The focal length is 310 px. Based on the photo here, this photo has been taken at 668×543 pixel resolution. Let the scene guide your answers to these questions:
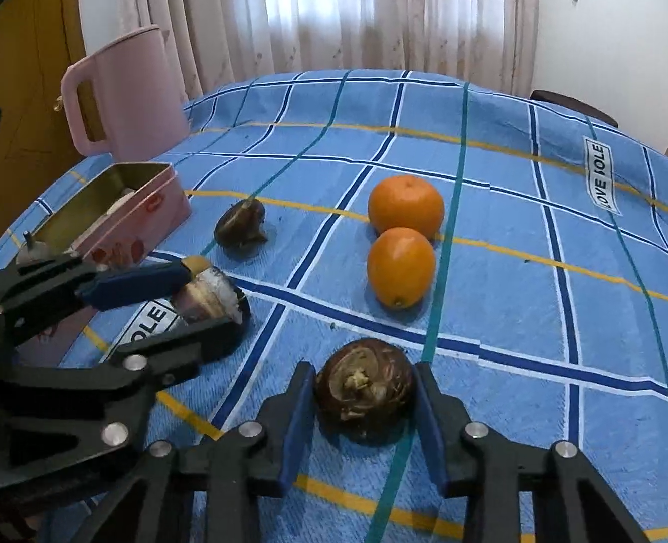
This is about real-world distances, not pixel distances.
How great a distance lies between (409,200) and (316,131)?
0.21 m

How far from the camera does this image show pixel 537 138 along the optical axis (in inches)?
9.68

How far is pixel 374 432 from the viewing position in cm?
9.7

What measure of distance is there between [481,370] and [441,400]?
46mm

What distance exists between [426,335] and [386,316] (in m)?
0.02

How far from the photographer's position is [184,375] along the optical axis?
0.312 feet

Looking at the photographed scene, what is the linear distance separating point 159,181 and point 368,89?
0.851ft

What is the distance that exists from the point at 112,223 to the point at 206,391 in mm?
145

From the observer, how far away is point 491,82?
1497 millimetres

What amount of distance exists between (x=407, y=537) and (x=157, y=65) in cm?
55.4

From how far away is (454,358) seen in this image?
0.13 m

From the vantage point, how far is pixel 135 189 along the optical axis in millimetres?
288

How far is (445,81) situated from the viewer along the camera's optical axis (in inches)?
11.57

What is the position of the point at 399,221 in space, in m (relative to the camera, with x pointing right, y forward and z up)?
(0.037, 0.171, 0.028)

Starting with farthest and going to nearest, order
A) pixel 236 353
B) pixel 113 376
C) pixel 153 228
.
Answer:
pixel 153 228
pixel 236 353
pixel 113 376

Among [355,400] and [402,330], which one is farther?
[402,330]

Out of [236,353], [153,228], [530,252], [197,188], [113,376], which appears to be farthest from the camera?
[197,188]

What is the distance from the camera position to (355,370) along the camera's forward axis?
103mm

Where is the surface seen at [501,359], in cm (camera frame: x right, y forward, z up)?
(7.7, 12.3, -4.0)

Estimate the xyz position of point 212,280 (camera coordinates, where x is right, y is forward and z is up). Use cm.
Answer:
(-5.7, 13.7, -0.4)

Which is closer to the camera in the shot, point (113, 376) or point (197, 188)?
point (113, 376)

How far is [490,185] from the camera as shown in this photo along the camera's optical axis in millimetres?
226

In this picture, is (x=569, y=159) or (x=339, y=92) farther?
(x=339, y=92)
